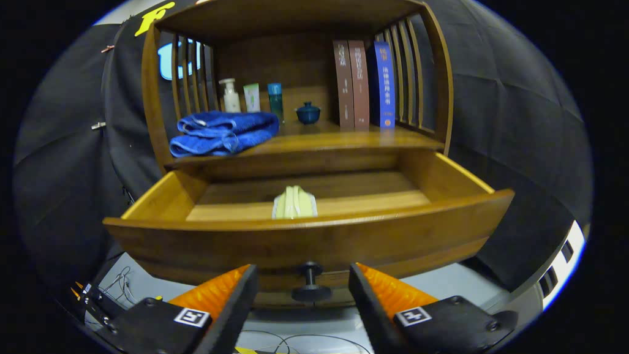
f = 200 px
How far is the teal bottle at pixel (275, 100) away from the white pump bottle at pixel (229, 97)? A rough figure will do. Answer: About 5 inches.
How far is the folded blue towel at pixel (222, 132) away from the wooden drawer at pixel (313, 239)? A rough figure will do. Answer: About 11 inches.
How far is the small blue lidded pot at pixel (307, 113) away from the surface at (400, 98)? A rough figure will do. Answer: About 10 inches.
